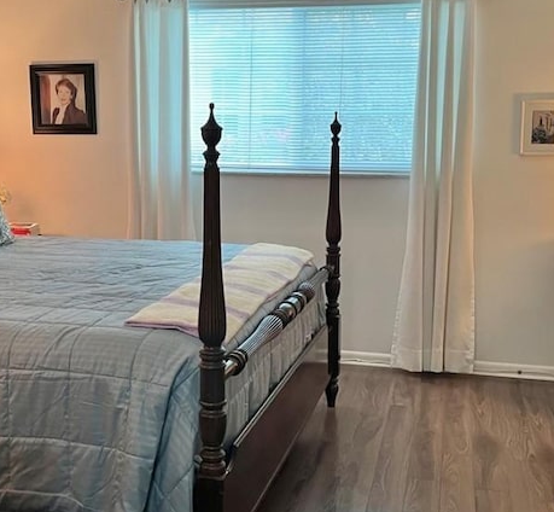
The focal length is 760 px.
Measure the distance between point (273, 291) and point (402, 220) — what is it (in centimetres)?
198

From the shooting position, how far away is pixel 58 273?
3062mm

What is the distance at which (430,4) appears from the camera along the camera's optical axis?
4.25 metres

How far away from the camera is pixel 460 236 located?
14.3 feet

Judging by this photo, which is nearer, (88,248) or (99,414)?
(99,414)

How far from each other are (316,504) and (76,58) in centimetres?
326

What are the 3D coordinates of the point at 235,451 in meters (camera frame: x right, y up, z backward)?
(-0.12, -0.56, -2.17)

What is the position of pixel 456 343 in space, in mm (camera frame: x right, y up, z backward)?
(1048, -511, -4437)

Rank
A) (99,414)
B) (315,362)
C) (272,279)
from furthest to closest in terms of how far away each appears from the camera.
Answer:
1. (315,362)
2. (272,279)
3. (99,414)

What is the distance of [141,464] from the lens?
6.63 ft

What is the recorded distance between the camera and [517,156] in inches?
171

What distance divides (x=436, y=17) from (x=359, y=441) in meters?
2.37

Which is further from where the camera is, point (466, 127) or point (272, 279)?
point (466, 127)

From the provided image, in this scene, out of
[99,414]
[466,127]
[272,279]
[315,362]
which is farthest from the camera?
[466,127]

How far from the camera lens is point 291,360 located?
2952mm

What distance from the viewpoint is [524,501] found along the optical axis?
2.89 meters

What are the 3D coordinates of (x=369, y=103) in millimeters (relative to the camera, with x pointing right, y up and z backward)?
(550, 903, -4518)

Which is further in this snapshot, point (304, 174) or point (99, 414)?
point (304, 174)

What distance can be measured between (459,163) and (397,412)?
145 cm

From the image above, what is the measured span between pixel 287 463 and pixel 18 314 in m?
1.41

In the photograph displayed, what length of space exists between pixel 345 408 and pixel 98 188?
86.7 inches

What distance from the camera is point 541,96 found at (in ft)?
14.0

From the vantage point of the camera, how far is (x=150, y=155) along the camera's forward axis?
15.3 feet
